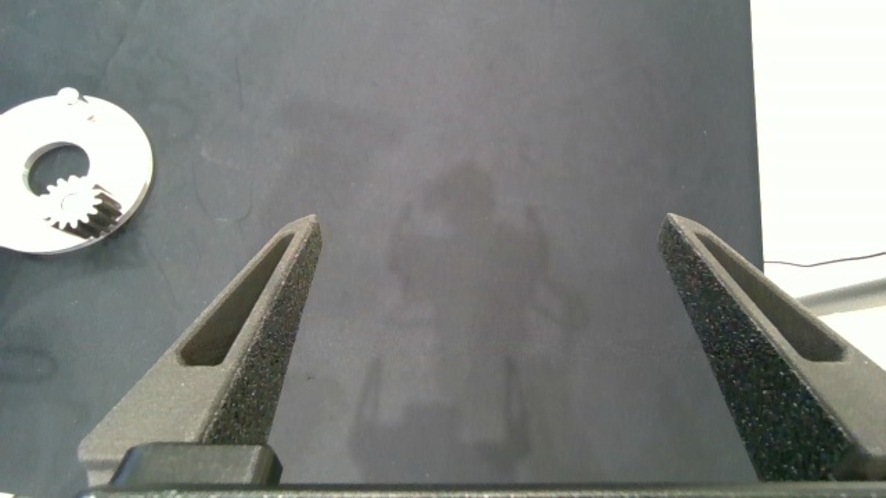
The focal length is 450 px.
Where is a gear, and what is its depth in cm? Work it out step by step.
Pixel: (80, 206)
Opposite edges: (64, 230), (95, 184)
Span in pixels = sqrt((95 - 64)^2 + (230 - 184)^2) = 55 px
Real span: about 3.9 cm
Depth = focal length * real span / span in pixels = 450 * 3.9 / 55 = 31.9 cm
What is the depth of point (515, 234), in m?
0.379
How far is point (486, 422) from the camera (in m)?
0.336
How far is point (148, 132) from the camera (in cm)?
37.9
